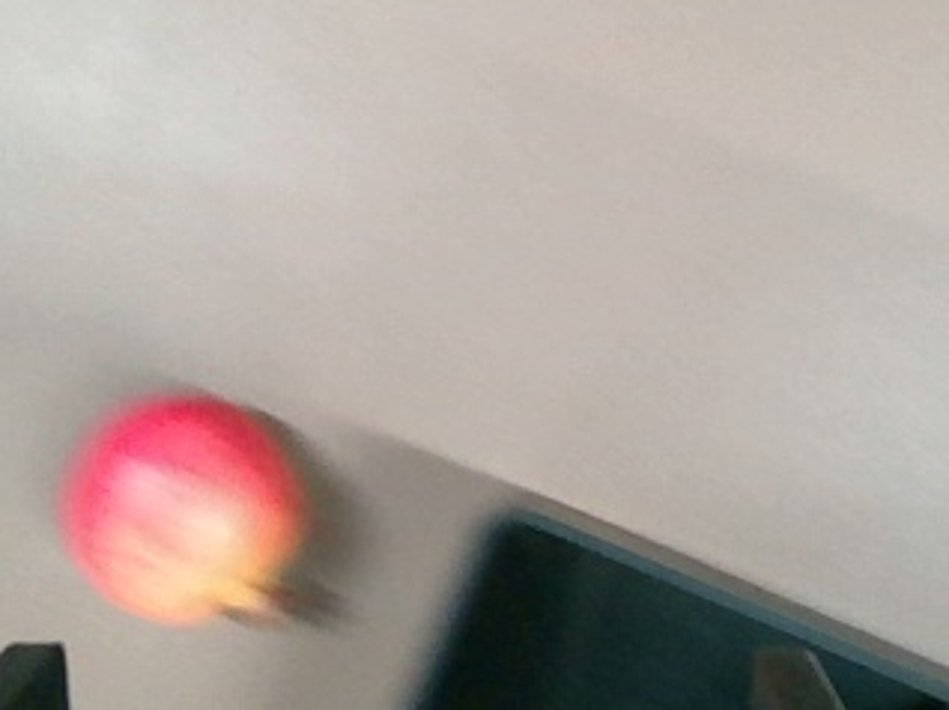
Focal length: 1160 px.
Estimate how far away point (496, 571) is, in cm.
44.5
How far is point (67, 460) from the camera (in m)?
0.455
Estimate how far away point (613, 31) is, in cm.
44.9
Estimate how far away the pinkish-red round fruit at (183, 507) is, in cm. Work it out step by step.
Physical size ≈ 7.5 cm
Opposite edges: (183, 398), (183, 621)
Size in pixels = 621 - 398 = 223 px
Depth = focal length · physical size / size in pixels = 1160 · 7.5 / 223 = 39.0 cm
